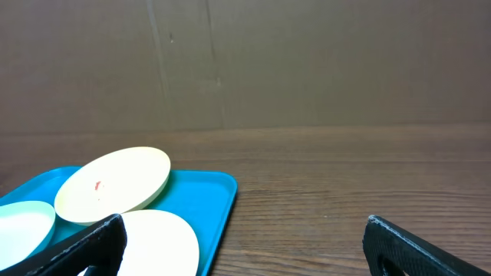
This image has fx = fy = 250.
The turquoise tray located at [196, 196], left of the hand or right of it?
Left
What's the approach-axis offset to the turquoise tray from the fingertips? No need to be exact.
25 centimetres
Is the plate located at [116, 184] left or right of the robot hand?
Left
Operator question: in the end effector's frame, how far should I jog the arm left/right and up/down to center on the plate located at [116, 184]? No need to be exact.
Left 23 centimetres, down 19 centimetres
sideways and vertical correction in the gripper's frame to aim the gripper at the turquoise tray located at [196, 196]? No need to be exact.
Left 8 centimetres, down 18 centimetres
